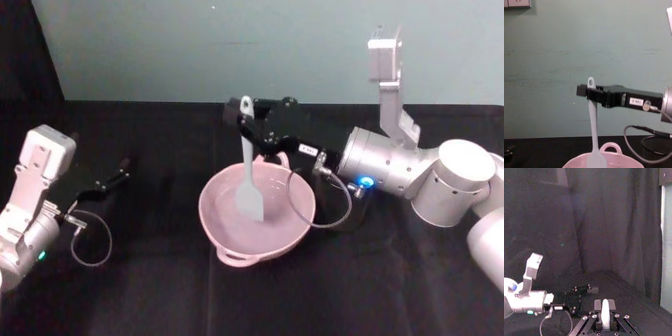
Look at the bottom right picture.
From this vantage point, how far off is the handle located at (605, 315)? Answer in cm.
It's about 13.2 centimeters away.
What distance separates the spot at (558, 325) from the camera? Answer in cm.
Depth: 45.9 centimeters.
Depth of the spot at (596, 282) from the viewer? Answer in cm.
Roughly 73.0 centimeters from the viewpoint.
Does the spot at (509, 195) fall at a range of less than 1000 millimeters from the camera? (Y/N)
Y
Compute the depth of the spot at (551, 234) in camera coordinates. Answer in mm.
That's 772 millimeters.
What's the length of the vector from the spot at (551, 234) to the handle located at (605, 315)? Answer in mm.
It comes to 695 millimeters.
